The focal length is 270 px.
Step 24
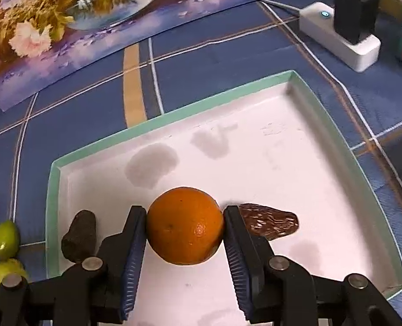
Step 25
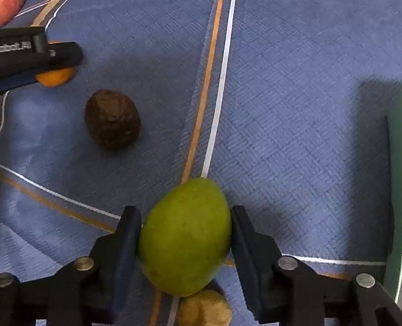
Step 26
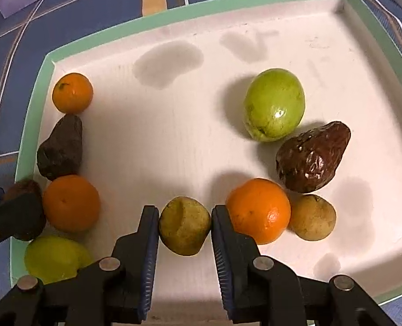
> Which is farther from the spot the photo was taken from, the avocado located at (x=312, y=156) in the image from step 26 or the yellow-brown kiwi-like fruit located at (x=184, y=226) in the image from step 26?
avocado
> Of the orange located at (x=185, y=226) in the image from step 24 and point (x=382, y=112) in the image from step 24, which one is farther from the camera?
point (x=382, y=112) in the image from step 24
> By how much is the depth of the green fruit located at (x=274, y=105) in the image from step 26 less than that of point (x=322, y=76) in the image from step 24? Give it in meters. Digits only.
0.132
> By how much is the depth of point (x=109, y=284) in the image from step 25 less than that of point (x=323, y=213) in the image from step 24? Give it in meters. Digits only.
0.138
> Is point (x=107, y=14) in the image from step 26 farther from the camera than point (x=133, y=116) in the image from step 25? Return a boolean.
True
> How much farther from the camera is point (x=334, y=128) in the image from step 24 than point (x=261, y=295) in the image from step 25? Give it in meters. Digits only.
0.144
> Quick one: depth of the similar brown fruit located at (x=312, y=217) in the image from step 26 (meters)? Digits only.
0.127
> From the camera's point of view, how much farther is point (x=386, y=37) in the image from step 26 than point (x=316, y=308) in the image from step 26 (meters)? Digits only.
0.083
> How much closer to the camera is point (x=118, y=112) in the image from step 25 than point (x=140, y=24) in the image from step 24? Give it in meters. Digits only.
0.239
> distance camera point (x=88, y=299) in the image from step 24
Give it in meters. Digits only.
0.065
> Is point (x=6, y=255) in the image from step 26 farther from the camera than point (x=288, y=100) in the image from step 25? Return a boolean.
True
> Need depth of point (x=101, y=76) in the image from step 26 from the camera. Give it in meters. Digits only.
0.218
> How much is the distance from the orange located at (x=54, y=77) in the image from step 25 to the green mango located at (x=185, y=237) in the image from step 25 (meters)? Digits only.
0.154
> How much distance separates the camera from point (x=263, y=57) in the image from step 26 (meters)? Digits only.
0.193
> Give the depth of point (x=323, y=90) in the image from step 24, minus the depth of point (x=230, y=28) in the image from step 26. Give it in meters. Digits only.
0.054
